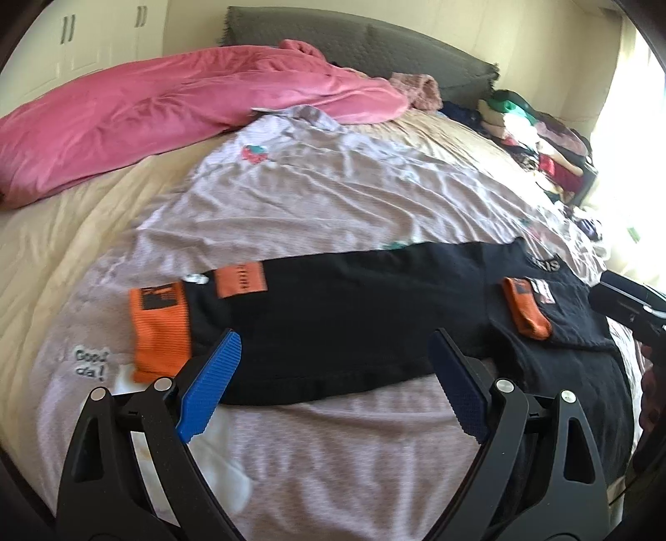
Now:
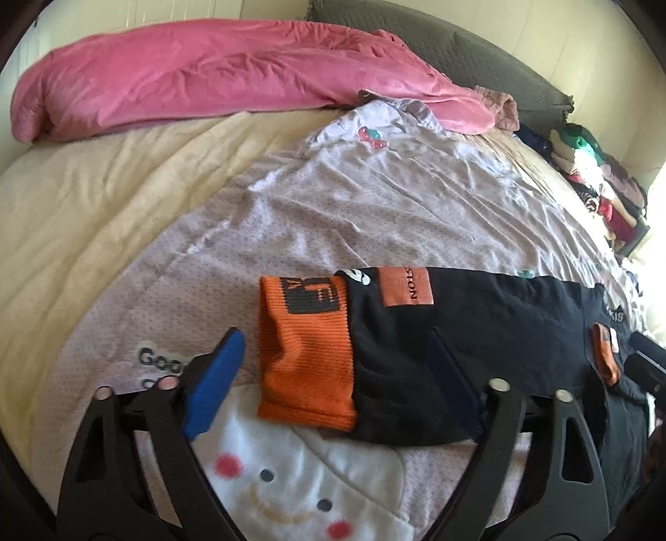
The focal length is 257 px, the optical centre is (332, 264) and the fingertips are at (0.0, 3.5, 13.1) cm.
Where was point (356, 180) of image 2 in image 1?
[222, 199]
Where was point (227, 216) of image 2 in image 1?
[124, 252]
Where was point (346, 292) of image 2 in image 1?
[183, 291]
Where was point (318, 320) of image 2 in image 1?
[162, 313]
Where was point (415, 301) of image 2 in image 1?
[246, 290]
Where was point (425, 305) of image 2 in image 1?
[256, 292]
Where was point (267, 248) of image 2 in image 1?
[146, 270]
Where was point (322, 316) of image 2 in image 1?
[165, 310]
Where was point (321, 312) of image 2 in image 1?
[164, 307]
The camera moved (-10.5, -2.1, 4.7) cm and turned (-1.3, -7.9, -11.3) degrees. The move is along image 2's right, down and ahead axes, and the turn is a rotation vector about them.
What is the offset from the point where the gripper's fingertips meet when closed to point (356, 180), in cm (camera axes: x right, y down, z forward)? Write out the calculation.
Same point in image 1: (222, 199)
Lens distortion: too large to triangulate
Depth: about 26.5 cm
Right of the camera: about 2.7 cm
Down from the camera: about -9.1 cm
From the fingertips = (right, down, depth) - fingertips = (2.7, -9.1, 26.5) - (0.0, 3.5, 13.1) = (2.7, -12.6, 13.4) cm
Between the fingers? no
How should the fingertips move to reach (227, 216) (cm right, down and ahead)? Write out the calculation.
Same point in image 1: (124, 252)
Lens distortion: too large to triangulate
Depth: about 19.7 cm
Right of the camera: about -8.7 cm
Down from the camera: about -4.0 cm
From the fingertips = (right, down, depth) - fingertips = (-8.7, -4.0, 19.7) - (0.0, 3.5, 13.1) = (-8.7, -7.5, 6.6) cm
Between the fingers? no
